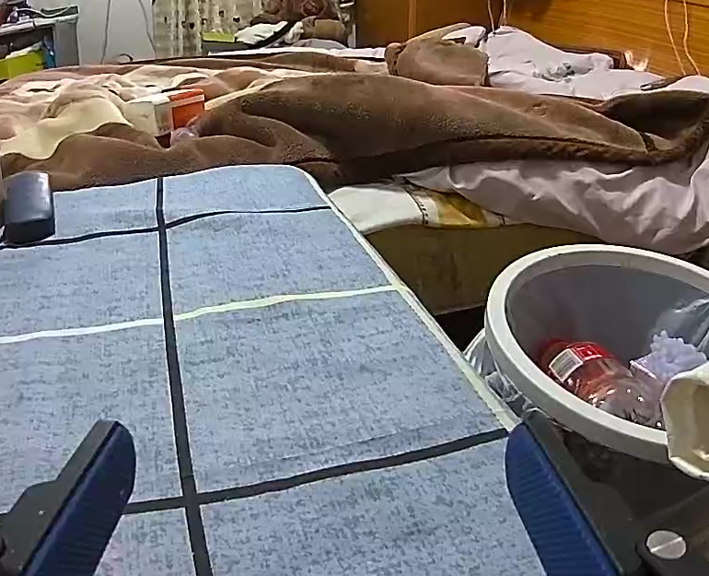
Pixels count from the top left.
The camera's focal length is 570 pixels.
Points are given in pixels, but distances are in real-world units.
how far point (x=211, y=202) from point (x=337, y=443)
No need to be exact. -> 13 inches
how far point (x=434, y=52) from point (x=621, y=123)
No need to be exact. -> 19 inches
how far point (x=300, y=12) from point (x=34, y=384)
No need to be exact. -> 101 inches
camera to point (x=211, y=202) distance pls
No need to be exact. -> 21 inches
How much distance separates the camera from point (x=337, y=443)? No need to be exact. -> 11 inches
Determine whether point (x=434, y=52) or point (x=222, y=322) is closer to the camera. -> Point (x=222, y=322)
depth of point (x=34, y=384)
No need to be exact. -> 11 inches
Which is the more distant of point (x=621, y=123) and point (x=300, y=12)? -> Point (x=300, y=12)
